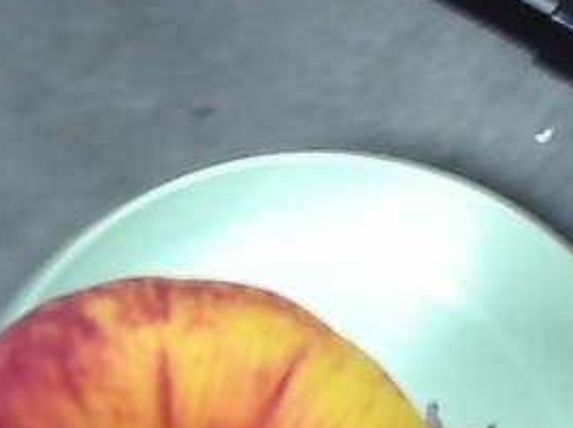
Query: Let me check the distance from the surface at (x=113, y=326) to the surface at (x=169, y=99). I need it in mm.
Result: Estimated: 221 millimetres.
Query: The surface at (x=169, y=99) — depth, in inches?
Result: It's 12.6 inches away.
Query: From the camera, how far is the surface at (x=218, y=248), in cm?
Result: I'd say 29.6 centimetres.
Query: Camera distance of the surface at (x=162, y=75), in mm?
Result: Looks like 323 millimetres.
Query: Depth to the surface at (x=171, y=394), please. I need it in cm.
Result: I'd say 10.2 centimetres.
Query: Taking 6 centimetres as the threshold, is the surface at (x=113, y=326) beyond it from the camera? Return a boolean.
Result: true
